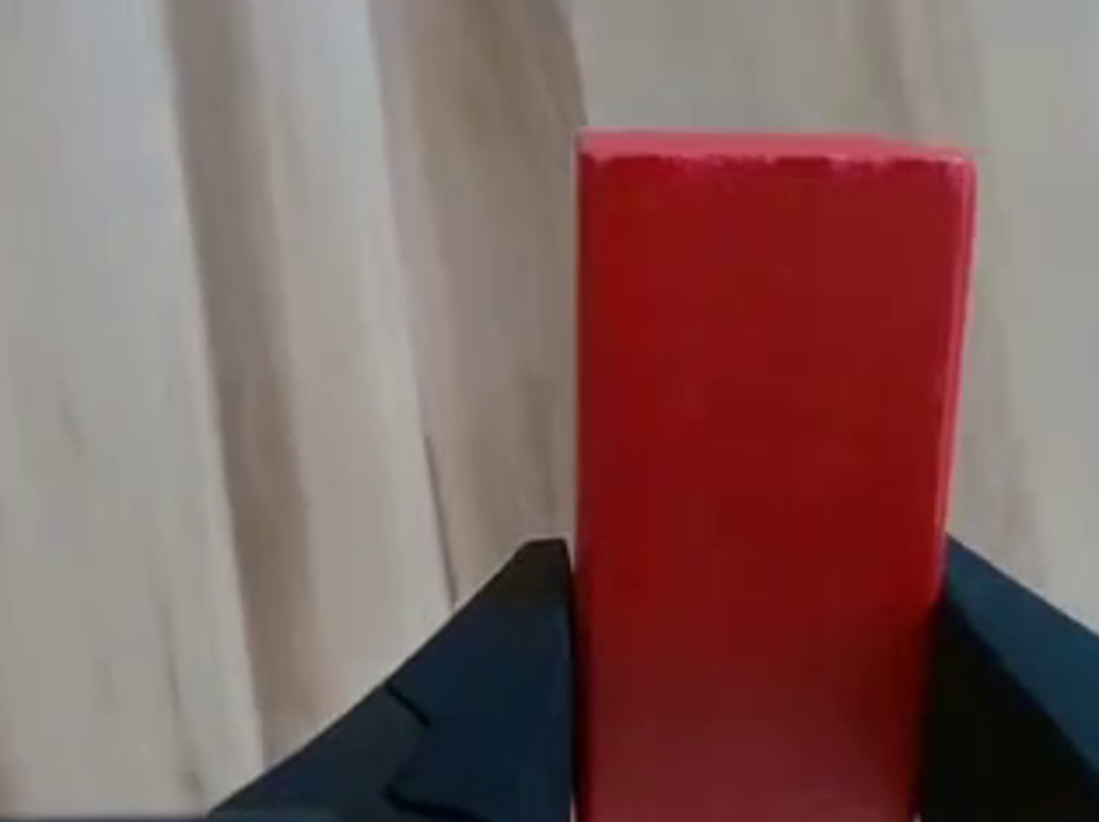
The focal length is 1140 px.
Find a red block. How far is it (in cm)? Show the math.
Position in the image: (775, 271)
Opposite edges: (579, 501), (943, 501)
Size in pixels = 943 - 579 = 364 px
Real size ≈ 2.8 cm
Distance = focal length * real size / size in pixels = 1140 * 2.8 / 364 = 8.8 cm
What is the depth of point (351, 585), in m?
0.247
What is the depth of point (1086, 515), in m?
0.253
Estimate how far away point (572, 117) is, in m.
0.248
